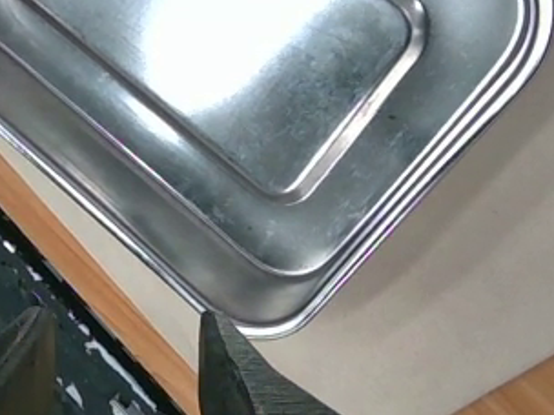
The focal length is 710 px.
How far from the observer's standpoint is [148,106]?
301 millimetres

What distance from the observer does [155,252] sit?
0.881ft

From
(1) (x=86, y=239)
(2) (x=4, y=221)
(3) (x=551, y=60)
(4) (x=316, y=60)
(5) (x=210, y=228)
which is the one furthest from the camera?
(2) (x=4, y=221)

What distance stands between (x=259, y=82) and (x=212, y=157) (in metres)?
0.038

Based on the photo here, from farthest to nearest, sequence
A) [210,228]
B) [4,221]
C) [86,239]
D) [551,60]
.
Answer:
[4,221] → [86,239] → [210,228] → [551,60]

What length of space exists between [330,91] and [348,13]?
2.9 cm

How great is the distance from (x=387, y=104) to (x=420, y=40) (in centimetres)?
2.5

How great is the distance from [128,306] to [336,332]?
10.2 cm

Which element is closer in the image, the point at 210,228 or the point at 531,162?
the point at 531,162

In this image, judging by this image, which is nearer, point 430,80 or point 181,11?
point 430,80

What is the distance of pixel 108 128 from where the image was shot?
31.0 cm

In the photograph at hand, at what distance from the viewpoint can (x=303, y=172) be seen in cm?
28.6

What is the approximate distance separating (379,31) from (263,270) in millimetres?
105

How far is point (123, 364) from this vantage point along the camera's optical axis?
350 mm

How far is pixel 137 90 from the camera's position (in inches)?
11.83

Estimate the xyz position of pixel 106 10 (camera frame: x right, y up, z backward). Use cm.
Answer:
(-7.2, 8.3, -29.5)

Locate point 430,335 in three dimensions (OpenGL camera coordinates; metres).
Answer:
(0.058, -0.050, -0.287)

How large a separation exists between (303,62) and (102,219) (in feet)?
0.317

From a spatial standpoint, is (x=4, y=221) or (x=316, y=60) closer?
(x=316, y=60)

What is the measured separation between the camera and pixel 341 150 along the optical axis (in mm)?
280

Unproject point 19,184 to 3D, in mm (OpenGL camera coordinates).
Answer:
(-128, 12, -337)

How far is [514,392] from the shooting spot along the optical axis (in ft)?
0.935

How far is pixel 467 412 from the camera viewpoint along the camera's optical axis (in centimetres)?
29.2
